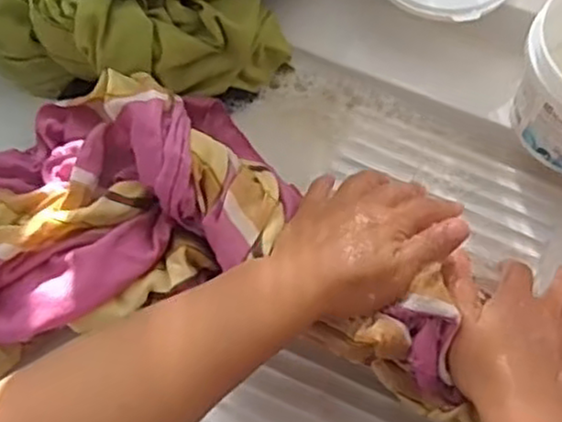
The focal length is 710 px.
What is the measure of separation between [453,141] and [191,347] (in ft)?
1.122

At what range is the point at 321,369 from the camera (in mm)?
504

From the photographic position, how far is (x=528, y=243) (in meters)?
0.563

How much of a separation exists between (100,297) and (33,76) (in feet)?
0.798

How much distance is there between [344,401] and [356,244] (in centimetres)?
12.9

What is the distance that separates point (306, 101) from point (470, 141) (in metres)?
0.146

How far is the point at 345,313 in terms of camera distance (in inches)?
16.77

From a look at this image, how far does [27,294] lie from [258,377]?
163 mm

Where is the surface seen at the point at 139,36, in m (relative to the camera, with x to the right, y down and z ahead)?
(-0.108, -0.134, 0.568)

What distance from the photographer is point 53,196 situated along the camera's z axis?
0.514m

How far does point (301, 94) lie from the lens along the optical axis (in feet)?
2.065

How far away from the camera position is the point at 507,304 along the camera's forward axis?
17.49 inches

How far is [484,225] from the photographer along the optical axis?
570 mm

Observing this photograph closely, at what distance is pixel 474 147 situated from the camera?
605mm

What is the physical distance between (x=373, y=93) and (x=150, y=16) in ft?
0.642

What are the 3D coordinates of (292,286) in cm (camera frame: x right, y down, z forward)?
(0.7, 4.4, 40.4)

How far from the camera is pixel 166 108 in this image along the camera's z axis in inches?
20.55

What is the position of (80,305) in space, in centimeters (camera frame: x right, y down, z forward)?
(-12.8, 6.1, 46.5)
